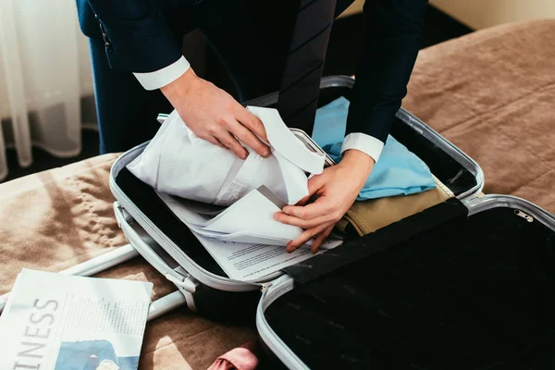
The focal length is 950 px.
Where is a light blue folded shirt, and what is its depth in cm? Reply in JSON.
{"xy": [388, 164], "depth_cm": 149.3}
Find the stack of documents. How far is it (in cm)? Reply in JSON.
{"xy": [243, 234], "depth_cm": 133.1}
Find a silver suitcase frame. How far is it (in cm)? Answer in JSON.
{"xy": [207, 278], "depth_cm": 129.9}
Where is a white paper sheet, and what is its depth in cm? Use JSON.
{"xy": [255, 258], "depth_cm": 136.9}
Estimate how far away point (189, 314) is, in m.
1.374
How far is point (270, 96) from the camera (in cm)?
159.1
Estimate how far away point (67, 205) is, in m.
1.493
